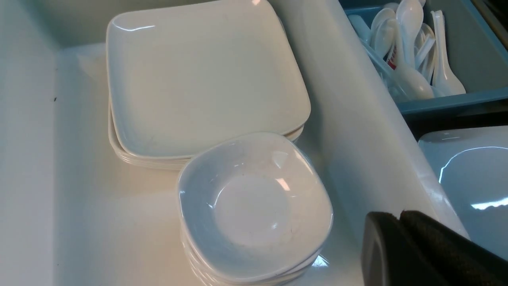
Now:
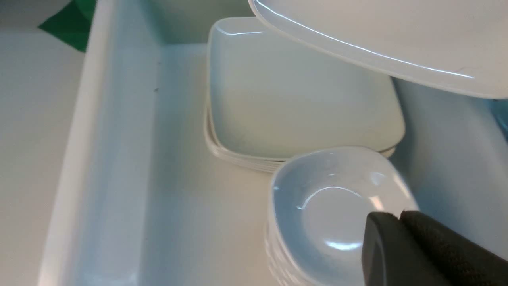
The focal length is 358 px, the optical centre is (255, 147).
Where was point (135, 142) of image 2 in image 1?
[32, 160]
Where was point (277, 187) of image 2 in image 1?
[182, 191]
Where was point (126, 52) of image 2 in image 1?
[6, 63]
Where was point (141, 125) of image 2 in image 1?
[38, 141]
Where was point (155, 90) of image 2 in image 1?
[53, 100]
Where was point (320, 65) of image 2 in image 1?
[224, 53]
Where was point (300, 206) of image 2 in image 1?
[210, 203]
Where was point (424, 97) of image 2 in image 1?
[325, 74]
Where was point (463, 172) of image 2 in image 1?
[364, 142]
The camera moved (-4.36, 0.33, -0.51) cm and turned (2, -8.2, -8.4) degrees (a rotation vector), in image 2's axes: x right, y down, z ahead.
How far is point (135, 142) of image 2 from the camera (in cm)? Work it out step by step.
In image 1: (32, 160)
Lens distortion: small
Corrected for the turn = (32, 160) rotated by (-2, 8.2, 8.4) degrees = (97, 144)
Shift in x = 97 − 135 = -38 px
Pixels from centre = 97 − 255 = -158 px
Depth = (focal length × move right − pixels from centre × move ahead) / shift = (358 × (-4.36) − (-158) × (-0.51)) / (-38) = (-1560.88 − 80.58) / (-38) = -1641.46 / (-38) = 43.2 cm
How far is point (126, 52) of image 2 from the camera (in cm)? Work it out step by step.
In image 1: (6, 63)
Lens distortion: small
Corrected for the turn = (6, 63) rotated by (-2, 8.2, 8.4) degrees = (89, 53)
Shift in x = 89 − 126 = -37 px
Pixels from centre = 89 − 255 = -166 px
Depth = (focal length × move right − pixels from centre × move ahead) / shift = (358 × (-4.36) − (-166) × (-0.51)) / (-37) = (-1560.88 − 84.66) / (-37) = -1645.54 / (-37) = 44.5 cm
